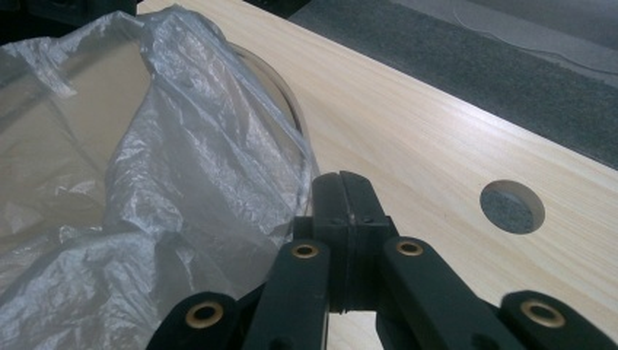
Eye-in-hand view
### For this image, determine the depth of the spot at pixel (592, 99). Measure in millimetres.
1101 mm

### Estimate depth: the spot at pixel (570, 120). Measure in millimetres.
1062 mm

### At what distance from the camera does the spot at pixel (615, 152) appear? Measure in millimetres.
987 mm

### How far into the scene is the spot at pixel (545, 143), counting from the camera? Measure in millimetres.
291 mm

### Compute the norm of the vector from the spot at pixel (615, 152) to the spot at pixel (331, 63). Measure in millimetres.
1124 mm

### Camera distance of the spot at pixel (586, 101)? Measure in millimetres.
1100 mm

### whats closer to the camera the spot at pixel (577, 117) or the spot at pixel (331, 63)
The spot at pixel (331, 63)

